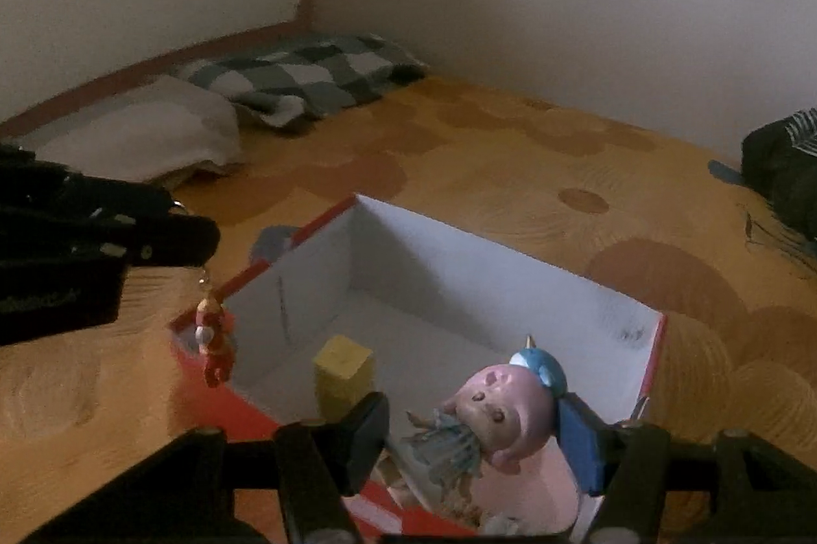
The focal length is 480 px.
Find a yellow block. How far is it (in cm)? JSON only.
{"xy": [343, 376], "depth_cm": 30.0}
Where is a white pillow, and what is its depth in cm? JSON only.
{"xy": [140, 139], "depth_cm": 52.4}
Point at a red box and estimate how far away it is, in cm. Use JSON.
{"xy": [647, 366], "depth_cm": 30.3}
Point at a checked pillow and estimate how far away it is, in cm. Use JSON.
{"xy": [303, 74], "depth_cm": 83.7}
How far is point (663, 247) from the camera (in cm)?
61.4
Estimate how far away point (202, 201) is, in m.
0.564
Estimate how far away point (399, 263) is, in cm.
42.4
